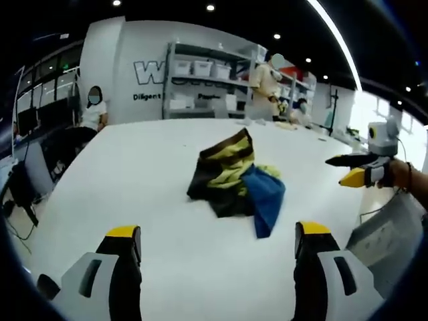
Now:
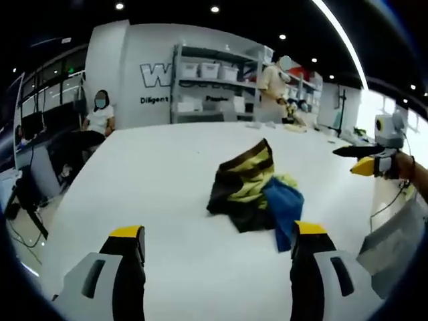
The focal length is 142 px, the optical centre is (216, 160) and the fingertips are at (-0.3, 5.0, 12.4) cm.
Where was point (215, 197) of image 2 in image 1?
[195, 183]
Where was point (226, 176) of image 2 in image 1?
[207, 163]
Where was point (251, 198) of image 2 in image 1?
[230, 184]
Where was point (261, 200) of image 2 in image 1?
[240, 187]
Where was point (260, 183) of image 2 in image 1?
[239, 170]
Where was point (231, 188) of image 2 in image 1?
[211, 175]
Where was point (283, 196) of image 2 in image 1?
[263, 184]
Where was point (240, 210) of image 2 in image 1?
[220, 196]
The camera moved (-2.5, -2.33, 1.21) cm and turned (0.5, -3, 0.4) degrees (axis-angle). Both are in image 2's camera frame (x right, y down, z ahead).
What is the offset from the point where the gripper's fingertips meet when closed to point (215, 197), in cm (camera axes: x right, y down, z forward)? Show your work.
In image 1: (195, 183)
Lens distortion: small
Corrected for the turn = (195, 183) rotated by (-0.5, 3, -0.4) degrees = (203, 184)
Disparity in y = 184 - 197 = -13 px
Pixels from centre = 184 - 160 = 24 px
Depth = (focal length * move down - pixels from centre * move ahead) / disparity = (142 * (-2.33) - 24 * 1.21) / (-13) = (-330.86 - 29.04) / (-13) = -359.9 / (-13) = 27.7 cm
Right of the camera: about -0.2 cm
Down from the camera: about 7.4 cm
Offset = (right, down, depth) - fingertips = (-0.2, 7.4, 27.7) - (-0.3, 5.0, 12.4) = (0.1, 2.4, 15.3) cm
Between the fingers? no
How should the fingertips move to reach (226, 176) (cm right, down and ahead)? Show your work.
In image 1: (207, 163)
Lens distortion: small
Corrected for the turn = (207, 163) rotated by (-0.5, 3, -0.4) degrees = (214, 164)
Disparity in x = 214 - 226 = -12 px
Pixels from centre = 214 - 216 = -2 px
Depth = (focal length * move right - pixels from centre * move ahead) / disparity = (142 * (-2.5) - (-2) * 1.21) / (-12) = (-355 - (-2.42)) / (-12) = -352.58 / (-12) = 29.4 cm
Right of the camera: about 1.9 cm
Down from the camera: about 3.3 cm
Offset = (right, down, depth) - fingertips = (1.9, 3.3, 29.4) - (-0.3, 5.0, 12.4) = (2.2, -1.7, 17.0) cm
Between the fingers? no
